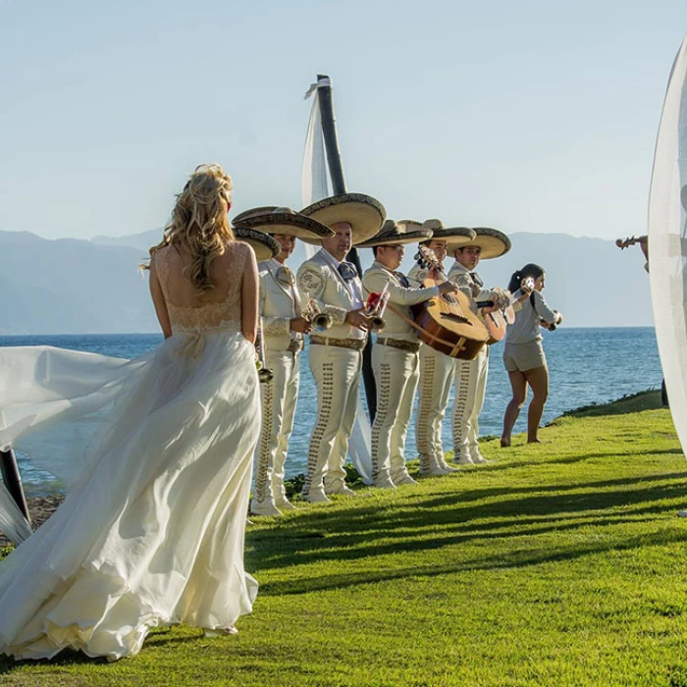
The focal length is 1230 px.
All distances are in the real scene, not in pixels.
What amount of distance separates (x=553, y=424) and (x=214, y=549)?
14.6 m

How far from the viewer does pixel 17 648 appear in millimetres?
5066

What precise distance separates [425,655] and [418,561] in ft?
7.27

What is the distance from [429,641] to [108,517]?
4.94 ft

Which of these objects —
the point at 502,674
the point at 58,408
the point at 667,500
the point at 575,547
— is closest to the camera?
the point at 502,674

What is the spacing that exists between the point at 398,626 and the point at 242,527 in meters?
0.86

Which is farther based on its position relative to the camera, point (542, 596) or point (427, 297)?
point (427, 297)

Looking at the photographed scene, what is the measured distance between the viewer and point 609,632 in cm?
549

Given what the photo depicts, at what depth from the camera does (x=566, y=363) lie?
71.0m

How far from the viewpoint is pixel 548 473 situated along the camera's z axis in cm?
1174

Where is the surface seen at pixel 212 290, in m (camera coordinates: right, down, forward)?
(-0.60, -0.24, 5.67)

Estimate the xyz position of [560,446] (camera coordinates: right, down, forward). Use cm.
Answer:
(257, 121, 1459)

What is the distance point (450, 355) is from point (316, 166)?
2928mm

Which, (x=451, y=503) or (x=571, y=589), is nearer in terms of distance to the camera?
(x=571, y=589)

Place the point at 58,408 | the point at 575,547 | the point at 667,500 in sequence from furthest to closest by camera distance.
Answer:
the point at 667,500 > the point at 575,547 > the point at 58,408

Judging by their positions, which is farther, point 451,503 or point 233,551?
point 451,503

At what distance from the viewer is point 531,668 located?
16.1 feet

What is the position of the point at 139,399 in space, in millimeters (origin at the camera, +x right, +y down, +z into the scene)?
(-929, 257, 5625)

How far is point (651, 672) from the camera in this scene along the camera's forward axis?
4.84 meters

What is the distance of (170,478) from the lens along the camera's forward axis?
5352 millimetres

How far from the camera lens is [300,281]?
9.87 m

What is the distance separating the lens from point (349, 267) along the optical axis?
10.1 m

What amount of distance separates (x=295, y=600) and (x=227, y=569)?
3.05 feet
